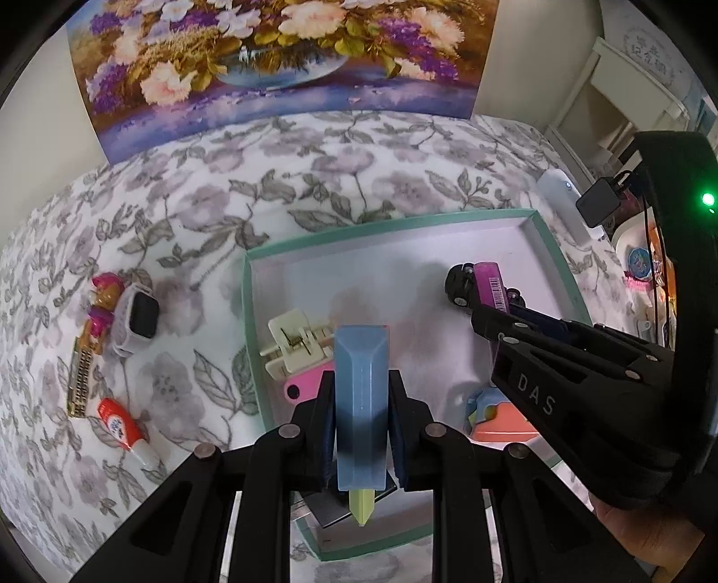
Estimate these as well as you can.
Depth estimate for the spot at pixel (197, 440), please. Tell me briefly.
=> 171 millimeters, roughly.
Could you estimate how far the spot at pixel (545, 148) is from the camera? Tell me briefly.
=> 350 millimeters or so.
Tell me how far into the scene the spot at pixel (321, 311) sits, measured from the camera. Answer in a sentence.
=> It's about 212 millimeters away.
Determine whether the spot at pixel (277, 404) is positioned at a distance of less than 120 millimeters from the camera. True or false?
=> False
Are the camera and the spot at pixel (355, 127) more than 700 millimeters apart? True or false?
=> False
Give the depth of the spot at pixel (563, 162) relative to the camera. Answer in a sentence.
=> That's 345 millimeters.
Need depth of the spot at pixel (444, 500) from the camera. Tell me briefly.
=> Depth: 49 millimeters.
